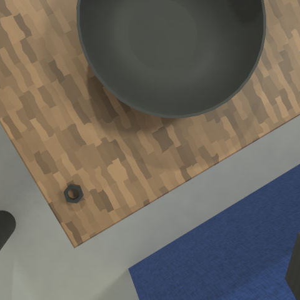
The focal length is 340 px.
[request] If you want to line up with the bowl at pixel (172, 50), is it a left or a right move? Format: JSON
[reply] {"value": "right"}
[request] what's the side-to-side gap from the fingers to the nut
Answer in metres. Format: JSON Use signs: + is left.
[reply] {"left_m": 0.053}
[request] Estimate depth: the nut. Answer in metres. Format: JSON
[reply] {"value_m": 0.377}
